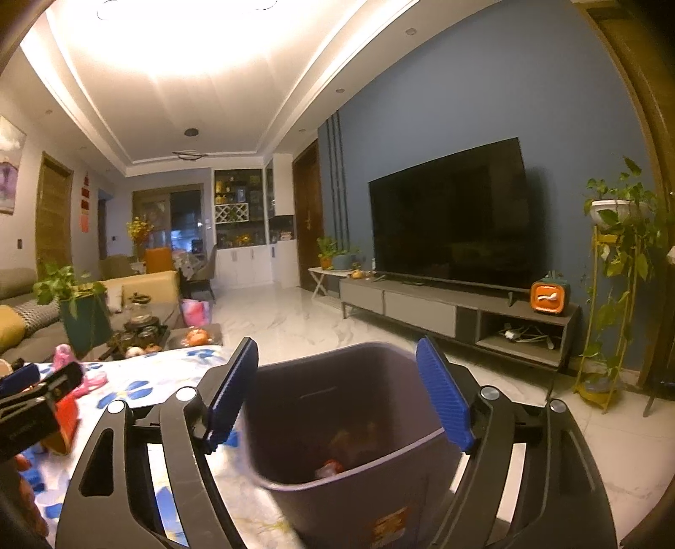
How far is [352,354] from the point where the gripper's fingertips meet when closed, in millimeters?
259

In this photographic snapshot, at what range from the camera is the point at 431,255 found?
1735 millimetres

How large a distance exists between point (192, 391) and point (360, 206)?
2.765 metres

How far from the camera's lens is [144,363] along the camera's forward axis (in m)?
0.386

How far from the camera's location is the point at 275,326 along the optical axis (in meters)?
2.433

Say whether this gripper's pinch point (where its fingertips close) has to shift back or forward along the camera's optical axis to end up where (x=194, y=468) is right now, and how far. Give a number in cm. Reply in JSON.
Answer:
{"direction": "back", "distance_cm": 8.6}

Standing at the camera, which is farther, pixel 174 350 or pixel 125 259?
pixel 125 259

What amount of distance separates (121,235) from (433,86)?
536.9cm

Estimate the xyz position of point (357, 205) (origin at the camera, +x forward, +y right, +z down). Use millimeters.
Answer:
(2757, 213, -770)

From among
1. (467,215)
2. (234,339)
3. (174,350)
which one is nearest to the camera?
(174,350)

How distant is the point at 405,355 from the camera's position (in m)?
0.330

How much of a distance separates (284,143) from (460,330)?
3876 millimetres

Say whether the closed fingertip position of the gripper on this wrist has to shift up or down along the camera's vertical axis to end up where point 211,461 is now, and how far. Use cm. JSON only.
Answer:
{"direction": "down", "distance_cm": 14.4}

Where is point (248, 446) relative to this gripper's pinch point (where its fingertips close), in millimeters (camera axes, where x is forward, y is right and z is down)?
(43, -74, 102)

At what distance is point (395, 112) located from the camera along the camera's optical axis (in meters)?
1.978

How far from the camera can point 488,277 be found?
1.331 m

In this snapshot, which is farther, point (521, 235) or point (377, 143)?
point (377, 143)

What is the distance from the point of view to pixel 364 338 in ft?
6.388

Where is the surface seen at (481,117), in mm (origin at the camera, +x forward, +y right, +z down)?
(1275, 938, -1037)

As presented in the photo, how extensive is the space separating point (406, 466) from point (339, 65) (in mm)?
2855

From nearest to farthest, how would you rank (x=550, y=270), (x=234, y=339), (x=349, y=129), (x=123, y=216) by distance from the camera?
(x=550, y=270), (x=234, y=339), (x=349, y=129), (x=123, y=216)

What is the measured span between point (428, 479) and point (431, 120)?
212.3 centimetres

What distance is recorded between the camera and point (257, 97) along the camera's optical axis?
259.4 cm

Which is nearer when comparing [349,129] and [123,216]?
[349,129]

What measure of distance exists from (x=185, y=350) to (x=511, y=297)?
1401 millimetres

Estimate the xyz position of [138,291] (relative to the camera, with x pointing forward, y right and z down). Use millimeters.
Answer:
(1717, -1666, 121)

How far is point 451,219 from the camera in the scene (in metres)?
1.530
